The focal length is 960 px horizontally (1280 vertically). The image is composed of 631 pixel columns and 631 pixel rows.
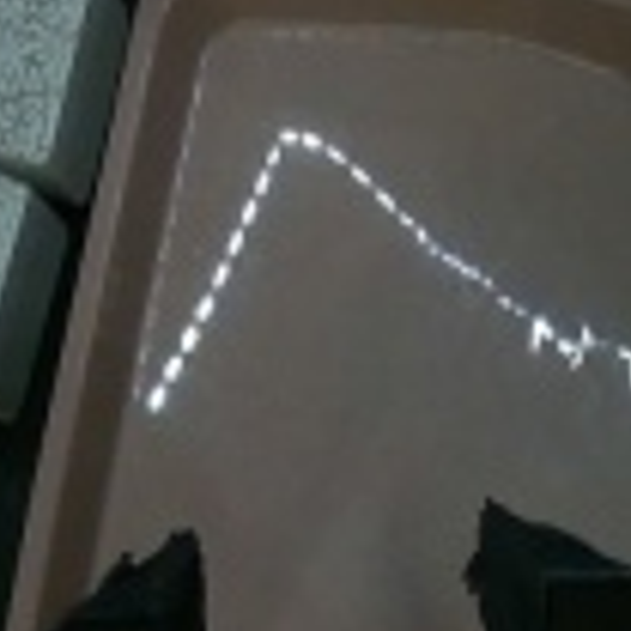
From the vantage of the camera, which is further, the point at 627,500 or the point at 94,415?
the point at 94,415

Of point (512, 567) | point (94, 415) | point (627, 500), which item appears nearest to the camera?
point (512, 567)

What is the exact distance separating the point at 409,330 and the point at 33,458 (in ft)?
0.31

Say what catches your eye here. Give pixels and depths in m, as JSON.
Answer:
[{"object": "pink tray", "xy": [488, 233], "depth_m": 0.217}]

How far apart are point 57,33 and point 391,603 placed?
0.13 m

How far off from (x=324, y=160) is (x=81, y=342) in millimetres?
65

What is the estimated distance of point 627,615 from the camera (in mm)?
105

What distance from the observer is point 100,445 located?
0.22 meters

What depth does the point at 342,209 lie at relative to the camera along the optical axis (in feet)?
0.74

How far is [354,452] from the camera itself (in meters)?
0.21

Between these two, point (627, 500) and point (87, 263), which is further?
point (87, 263)

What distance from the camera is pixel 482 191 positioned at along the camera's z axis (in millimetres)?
220

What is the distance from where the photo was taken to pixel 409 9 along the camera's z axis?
229mm

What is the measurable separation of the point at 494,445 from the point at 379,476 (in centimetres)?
2.6

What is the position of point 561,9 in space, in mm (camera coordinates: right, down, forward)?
(54, -50, 215)

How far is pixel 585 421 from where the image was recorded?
203 mm

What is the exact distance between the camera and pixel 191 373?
22.5cm

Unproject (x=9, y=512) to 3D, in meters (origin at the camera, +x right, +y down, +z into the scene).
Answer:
(-0.074, 0.036, 0.227)
